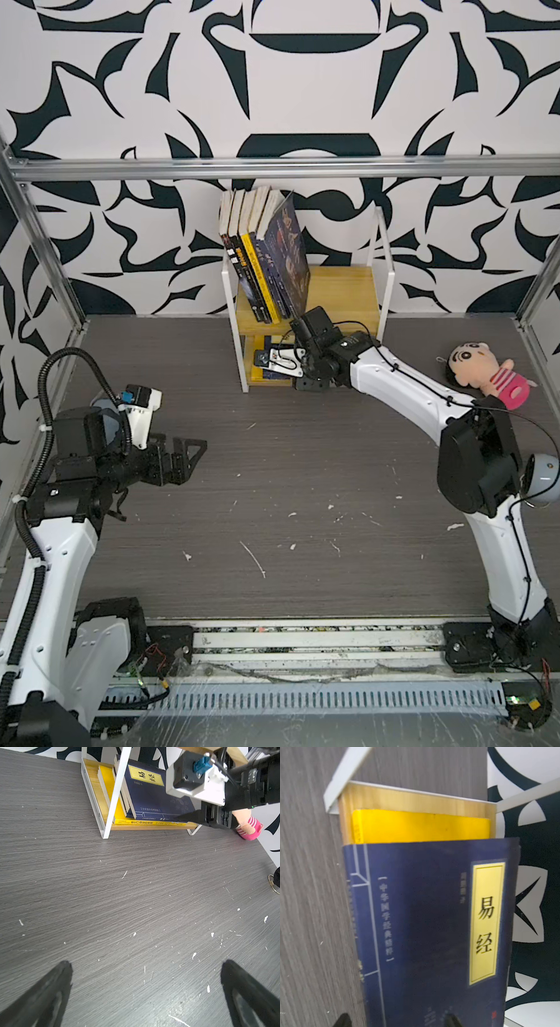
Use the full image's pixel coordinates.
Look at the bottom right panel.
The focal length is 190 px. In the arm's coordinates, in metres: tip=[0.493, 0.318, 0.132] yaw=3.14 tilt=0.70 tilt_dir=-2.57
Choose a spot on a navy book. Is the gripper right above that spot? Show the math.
Navy book: pixel (420, 933)
Where the gripper would land: (370, 997)
Error right in the image ~ 0.034 m
Error up in the image ~ 0.033 m
Image right, in the arm's axes = (cos(yaw), sin(yaw)) = (cos(3.14), sin(3.14)) = (-1.000, 0.002)
Image up, in the arm's axes = (-sin(yaw), cos(yaw)) = (-0.002, -1.000)
Move = error right * image right + error up * image up = 0.034 * (-1.000, 0.002) + 0.033 * (-0.002, -1.000) = (-0.034, -0.033) m
Goal = tip + move = (0.493, 0.318) + (-0.034, -0.033) = (0.459, 0.285) m
Length of the move = sqrt((-0.034)**2 + (-0.033)**2) = 0.047 m
Lined up (within 0.02 m)? 0.047 >= 0.02, so no
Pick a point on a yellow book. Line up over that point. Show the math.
Yellow book: pixel (420, 826)
Where the gripper would land: (370, 997)
Error right in the image ~ 0.060 m
Error up in the image ~ 0.109 m
Image right, in the arm's axes = (cos(yaw), sin(yaw)) = (cos(3.14), sin(3.14)) = (-1.000, 0.002)
Image up, in the arm's axes = (-sin(yaw), cos(yaw)) = (-0.002, -1.000)
Move = error right * image right + error up * image up = 0.060 * (-1.000, 0.002) + 0.109 * (-0.002, -1.000) = (-0.060, -0.109) m
Goal = tip + move = (0.493, 0.318) + (-0.060, -0.109) = (0.433, 0.209) m
Length of the move = sqrt((-0.060)**2 + (-0.109)**2) = 0.124 m
Already lined up (within 0.02 m)? 0.124 >= 0.02, so no
